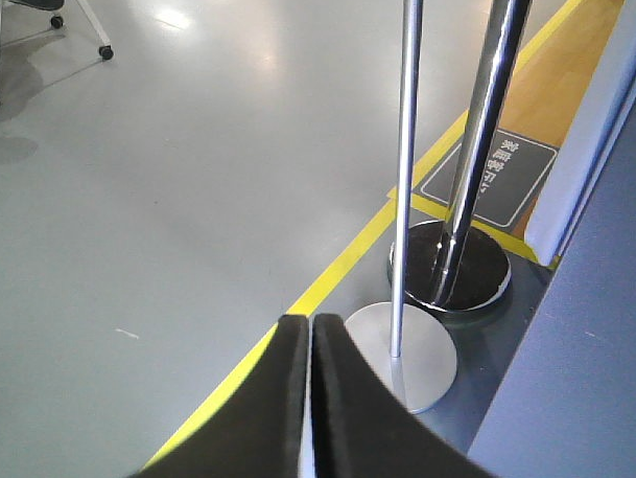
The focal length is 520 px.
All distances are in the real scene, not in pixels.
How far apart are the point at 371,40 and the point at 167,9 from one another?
3.650ft

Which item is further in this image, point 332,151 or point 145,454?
point 332,151

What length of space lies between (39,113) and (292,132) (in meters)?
1.01

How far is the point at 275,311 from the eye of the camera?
123.5 centimetres

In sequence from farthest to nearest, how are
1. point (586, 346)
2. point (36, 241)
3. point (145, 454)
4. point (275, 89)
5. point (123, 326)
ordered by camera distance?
point (275, 89), point (36, 241), point (123, 326), point (145, 454), point (586, 346)

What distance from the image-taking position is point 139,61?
216.9 cm

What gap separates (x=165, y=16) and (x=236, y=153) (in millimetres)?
1241

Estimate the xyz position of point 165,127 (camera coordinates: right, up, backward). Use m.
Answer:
(-0.536, 0.395, -1.811)

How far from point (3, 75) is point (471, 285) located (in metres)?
2.14

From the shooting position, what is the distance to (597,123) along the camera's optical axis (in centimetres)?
101.4

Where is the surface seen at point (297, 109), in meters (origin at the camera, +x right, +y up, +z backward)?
(-0.072, 0.459, -1.813)

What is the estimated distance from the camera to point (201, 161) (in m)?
1.65

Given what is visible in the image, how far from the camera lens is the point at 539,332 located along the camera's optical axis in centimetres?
59.9

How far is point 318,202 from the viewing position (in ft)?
4.86

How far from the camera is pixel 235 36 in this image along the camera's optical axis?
2.25 meters

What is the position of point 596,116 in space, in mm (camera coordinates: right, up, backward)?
(540, 237, -1005)

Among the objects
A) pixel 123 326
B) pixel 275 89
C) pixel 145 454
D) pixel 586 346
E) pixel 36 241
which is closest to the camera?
pixel 586 346

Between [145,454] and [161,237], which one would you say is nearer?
[145,454]

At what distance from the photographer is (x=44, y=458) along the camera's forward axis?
1.04 metres

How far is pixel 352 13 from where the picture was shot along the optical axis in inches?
90.00

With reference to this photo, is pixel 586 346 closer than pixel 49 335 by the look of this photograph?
Yes

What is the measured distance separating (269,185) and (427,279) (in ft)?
1.84

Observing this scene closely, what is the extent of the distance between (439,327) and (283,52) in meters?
1.39
